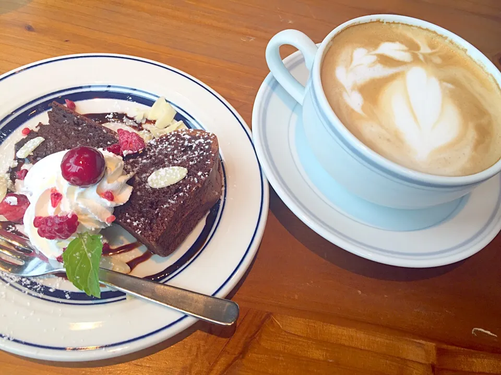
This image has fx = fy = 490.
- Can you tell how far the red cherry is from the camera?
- 25.9 cm
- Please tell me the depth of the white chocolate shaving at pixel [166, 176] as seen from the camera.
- 29.0 cm
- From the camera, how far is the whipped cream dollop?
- 27.1 cm
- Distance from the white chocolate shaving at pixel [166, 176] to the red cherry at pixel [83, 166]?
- 5.0 cm
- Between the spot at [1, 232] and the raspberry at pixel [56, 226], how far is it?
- 4.6 cm
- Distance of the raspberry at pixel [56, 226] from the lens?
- 25.8 cm
